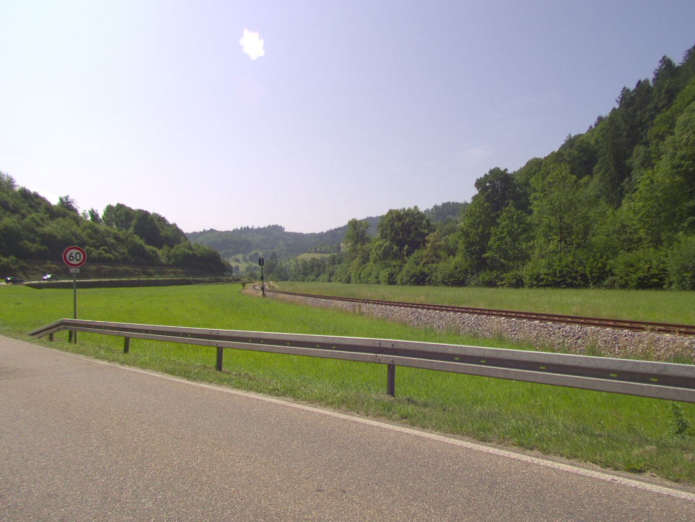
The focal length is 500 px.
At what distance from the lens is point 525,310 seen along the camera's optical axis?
2502cm

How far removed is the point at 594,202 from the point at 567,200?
523cm

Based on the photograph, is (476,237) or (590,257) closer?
(590,257)

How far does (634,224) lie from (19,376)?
60.1 metres

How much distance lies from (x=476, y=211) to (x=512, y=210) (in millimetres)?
5740

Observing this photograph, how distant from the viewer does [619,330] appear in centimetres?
1493

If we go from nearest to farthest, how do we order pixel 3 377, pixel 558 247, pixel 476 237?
pixel 3 377
pixel 558 247
pixel 476 237

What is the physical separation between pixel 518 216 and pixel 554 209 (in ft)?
37.3

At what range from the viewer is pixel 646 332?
14303 millimetres

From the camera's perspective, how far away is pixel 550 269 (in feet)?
204

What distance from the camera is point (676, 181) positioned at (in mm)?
52852

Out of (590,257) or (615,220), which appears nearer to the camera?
(590,257)

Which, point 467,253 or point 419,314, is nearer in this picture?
point 419,314

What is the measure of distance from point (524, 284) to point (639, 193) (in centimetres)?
1936

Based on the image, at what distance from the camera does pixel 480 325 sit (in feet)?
65.4

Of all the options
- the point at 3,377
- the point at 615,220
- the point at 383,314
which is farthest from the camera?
the point at 615,220

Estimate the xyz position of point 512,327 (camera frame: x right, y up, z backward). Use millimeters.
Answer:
(6190, -2403, -18391)

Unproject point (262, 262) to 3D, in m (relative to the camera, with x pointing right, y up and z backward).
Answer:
(-10.31, -0.25, -61.02)

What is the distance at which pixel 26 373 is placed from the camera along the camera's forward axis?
9025mm

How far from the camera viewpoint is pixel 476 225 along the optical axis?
3071 inches

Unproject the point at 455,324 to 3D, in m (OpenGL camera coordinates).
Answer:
(4.44, -2.53, -20.23)

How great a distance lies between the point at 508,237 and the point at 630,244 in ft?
52.8

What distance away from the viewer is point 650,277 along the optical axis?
50.7 metres
